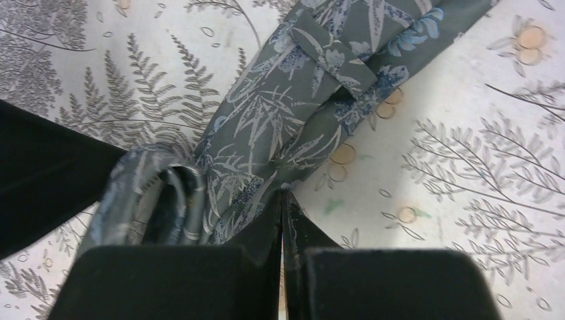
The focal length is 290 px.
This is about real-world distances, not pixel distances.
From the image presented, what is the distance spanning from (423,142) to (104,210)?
0.474 ft

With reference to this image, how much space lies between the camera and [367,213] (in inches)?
5.68

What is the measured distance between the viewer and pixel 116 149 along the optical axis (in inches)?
5.96

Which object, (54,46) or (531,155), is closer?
(531,155)

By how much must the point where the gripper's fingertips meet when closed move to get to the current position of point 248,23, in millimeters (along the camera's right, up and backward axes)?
(-19, 93, -4)

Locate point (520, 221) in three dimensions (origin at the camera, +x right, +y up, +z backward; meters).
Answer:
(0.106, -0.026, -0.129)

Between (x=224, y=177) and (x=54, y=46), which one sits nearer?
(x=224, y=177)

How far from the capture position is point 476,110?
0.130m

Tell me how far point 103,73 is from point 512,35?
0.219 meters

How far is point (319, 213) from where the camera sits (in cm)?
15.0

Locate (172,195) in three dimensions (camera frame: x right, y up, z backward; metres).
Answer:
(-0.053, -0.015, -0.136)

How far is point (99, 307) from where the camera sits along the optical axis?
30mm

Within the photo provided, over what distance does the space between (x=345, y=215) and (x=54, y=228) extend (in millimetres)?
132

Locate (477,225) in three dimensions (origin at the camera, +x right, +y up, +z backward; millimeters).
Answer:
(89, -29, -133)

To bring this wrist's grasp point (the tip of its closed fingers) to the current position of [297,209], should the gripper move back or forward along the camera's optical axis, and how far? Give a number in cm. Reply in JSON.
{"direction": "back", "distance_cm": 3.4}

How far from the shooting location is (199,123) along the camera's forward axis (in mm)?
163

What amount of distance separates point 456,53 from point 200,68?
13.0 centimetres

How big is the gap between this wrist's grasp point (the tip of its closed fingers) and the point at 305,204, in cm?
1.2

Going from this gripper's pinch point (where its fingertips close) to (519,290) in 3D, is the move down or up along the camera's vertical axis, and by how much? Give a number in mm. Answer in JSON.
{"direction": "down", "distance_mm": 40}

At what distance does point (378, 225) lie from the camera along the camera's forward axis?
14.3cm

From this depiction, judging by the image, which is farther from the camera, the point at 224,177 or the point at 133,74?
the point at 133,74

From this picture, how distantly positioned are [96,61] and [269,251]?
176 millimetres

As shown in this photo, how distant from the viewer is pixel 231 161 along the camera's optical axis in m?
0.139

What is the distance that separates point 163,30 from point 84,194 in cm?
9.9

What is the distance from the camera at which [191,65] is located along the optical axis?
0.533ft
